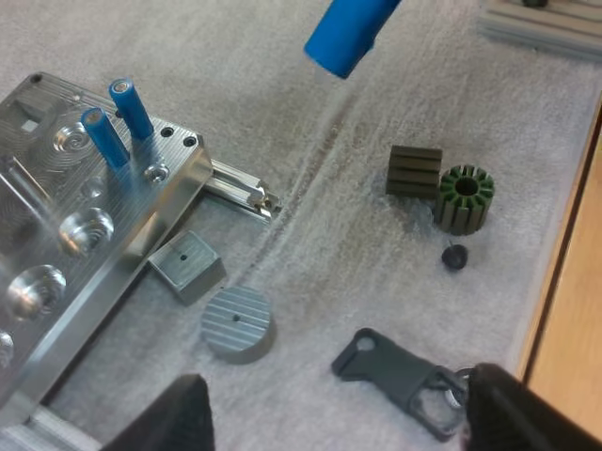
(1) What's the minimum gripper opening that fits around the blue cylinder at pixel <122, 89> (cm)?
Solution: 1.7 cm
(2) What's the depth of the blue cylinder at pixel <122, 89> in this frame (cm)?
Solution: Depth: 41.6 cm.
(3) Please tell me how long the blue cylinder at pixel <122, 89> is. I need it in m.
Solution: I'd put the blue cylinder at pixel <122, 89> at 0.049 m.
